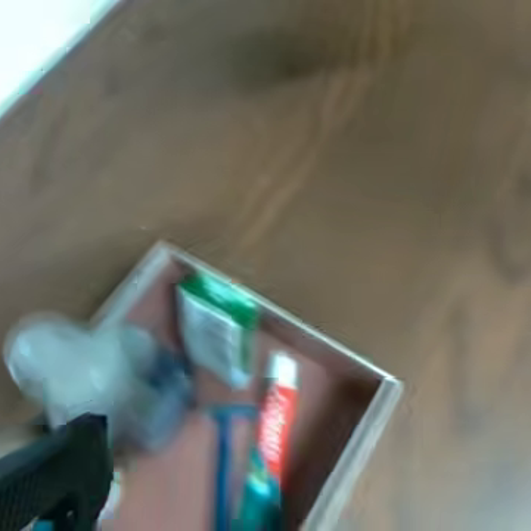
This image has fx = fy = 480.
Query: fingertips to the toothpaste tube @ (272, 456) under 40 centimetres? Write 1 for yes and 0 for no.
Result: 1
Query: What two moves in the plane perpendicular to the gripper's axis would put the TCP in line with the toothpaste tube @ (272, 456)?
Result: left by 4.2 centimetres / down by 21.0 centimetres
